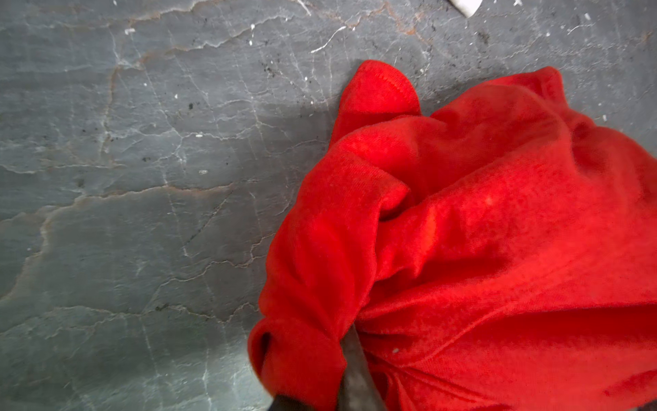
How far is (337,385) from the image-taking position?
0.058 meters

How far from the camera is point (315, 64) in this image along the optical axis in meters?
0.151

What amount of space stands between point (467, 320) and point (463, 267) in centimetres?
1.5

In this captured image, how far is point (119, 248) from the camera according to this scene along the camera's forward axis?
0.114 meters

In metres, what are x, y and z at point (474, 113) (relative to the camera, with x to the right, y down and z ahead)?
(0.087, -0.045, 0.137)

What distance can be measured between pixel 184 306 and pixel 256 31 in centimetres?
15.2

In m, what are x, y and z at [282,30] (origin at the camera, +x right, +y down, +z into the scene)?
(-0.029, -0.097, 0.145)

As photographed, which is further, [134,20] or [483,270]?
[134,20]

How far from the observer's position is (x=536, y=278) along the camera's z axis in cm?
7.1

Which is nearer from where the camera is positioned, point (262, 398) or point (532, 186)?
point (532, 186)

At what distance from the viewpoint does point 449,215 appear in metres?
0.075

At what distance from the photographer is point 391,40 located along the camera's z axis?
0.558 feet

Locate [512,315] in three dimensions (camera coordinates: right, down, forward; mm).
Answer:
(59, 36, 74)

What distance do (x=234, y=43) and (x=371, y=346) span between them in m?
0.161

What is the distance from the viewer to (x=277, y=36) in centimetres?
14.4

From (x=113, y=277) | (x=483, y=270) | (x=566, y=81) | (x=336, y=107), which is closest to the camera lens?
(x=483, y=270)

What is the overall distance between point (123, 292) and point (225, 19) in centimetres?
14.8

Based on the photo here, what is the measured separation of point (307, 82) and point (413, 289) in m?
0.128

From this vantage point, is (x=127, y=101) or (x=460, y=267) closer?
(x=460, y=267)

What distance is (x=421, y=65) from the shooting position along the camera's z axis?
177 mm

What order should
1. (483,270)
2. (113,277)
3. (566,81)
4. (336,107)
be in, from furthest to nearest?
(566,81) > (336,107) > (113,277) > (483,270)

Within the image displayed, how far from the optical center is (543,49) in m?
0.225

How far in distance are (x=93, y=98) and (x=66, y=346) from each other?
11.0 cm
